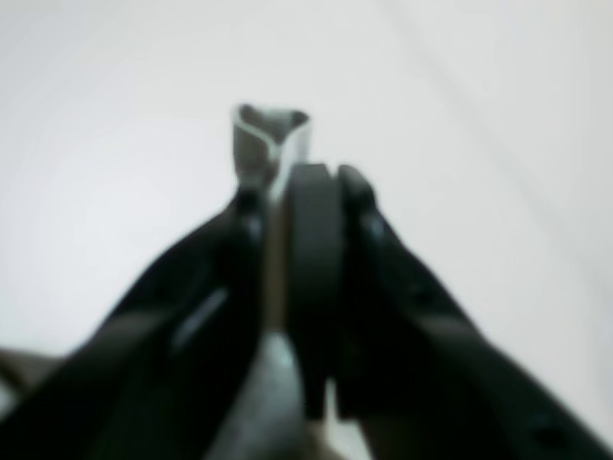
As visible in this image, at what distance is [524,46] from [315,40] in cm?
15.8

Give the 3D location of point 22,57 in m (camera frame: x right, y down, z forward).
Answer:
(-0.104, -0.063, 0.219)

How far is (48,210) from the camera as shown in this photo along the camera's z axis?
7.92 inches

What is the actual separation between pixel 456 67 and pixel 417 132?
0.062 metres

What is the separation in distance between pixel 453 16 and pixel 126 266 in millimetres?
250

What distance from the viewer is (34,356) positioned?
181mm

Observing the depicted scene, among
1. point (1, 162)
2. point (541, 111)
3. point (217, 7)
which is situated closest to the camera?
point (1, 162)

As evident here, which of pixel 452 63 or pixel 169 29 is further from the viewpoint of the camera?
pixel 452 63

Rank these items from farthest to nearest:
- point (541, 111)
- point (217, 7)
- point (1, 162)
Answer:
point (541, 111) → point (217, 7) → point (1, 162)

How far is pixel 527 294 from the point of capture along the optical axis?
294 mm

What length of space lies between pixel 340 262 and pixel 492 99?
272mm

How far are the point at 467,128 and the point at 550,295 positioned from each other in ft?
0.314

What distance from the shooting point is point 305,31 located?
11.53 inches

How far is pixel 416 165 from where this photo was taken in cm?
29.2

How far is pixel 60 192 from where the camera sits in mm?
206

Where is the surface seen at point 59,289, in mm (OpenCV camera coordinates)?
(-80, 19, 193)

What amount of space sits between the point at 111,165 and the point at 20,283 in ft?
0.177

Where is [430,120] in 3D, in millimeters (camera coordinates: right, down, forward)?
(63, -56, 311)

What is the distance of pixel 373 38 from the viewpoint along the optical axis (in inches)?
12.37

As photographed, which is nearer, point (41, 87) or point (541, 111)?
point (41, 87)

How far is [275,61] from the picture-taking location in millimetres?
276

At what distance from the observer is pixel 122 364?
0.071 meters
